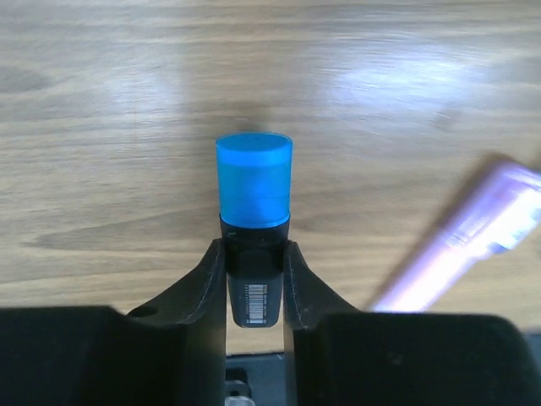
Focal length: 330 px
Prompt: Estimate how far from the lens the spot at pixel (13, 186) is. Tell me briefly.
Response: Somewhere near 133 mm.

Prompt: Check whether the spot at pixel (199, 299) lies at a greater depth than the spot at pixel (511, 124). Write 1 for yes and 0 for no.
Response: 0

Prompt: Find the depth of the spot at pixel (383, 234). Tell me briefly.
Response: About 169 mm.

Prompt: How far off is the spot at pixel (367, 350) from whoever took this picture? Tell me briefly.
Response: The camera is 31 mm from the spot at pixel (367, 350).

